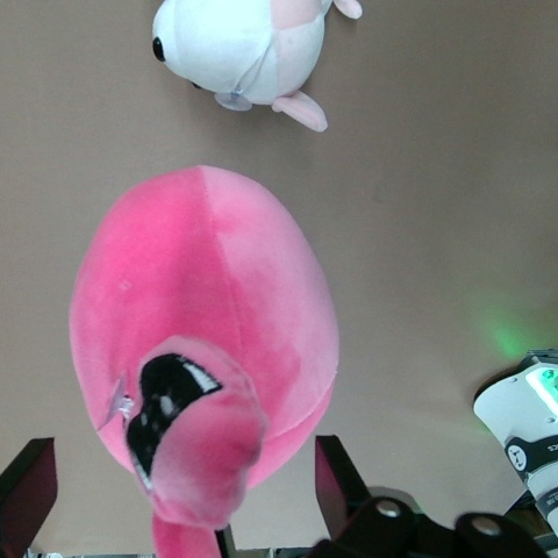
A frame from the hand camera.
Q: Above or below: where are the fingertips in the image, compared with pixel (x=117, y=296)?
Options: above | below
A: below
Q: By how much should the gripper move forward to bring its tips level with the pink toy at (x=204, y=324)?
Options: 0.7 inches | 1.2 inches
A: 1.2 inches
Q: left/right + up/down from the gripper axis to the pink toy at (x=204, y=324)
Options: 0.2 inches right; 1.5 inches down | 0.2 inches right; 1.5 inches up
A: 0.2 inches right; 1.5 inches up
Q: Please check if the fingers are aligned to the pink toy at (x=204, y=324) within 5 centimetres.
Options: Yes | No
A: Yes
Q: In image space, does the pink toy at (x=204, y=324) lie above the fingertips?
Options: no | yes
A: yes
